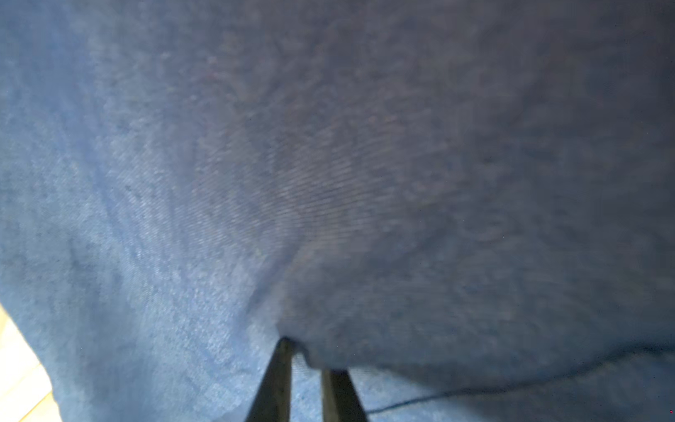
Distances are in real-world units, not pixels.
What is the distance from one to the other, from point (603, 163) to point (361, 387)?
0.281 ft

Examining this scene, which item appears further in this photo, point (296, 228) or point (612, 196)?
point (296, 228)

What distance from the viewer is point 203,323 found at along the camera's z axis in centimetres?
11.3

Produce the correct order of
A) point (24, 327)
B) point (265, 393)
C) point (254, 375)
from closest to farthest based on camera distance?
point (265, 393)
point (254, 375)
point (24, 327)

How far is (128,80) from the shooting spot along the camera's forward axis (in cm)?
6.1

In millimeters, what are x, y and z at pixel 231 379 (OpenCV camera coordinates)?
(-49, 71, 127)

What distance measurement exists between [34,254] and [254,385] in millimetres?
116

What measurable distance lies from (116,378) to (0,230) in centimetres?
9.4

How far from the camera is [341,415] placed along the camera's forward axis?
0.216 feet

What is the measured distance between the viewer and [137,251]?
0.327 ft

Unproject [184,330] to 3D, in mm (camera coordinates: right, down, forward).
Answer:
(-69, 50, 121)

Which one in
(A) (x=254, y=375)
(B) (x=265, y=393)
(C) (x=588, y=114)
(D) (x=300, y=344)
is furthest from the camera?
(A) (x=254, y=375)

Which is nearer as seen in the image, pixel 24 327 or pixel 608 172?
pixel 608 172

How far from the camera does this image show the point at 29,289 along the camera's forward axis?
124mm

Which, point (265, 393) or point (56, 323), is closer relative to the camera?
point (265, 393)

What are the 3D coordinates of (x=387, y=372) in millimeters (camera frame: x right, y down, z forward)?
(14, 46, 91)

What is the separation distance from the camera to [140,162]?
0.074m

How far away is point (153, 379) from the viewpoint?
149mm

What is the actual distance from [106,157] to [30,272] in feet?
0.327

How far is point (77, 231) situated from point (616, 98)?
16.1 cm

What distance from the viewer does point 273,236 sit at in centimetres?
8.0

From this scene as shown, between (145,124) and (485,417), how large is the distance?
117 millimetres

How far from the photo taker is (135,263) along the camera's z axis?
0.104m
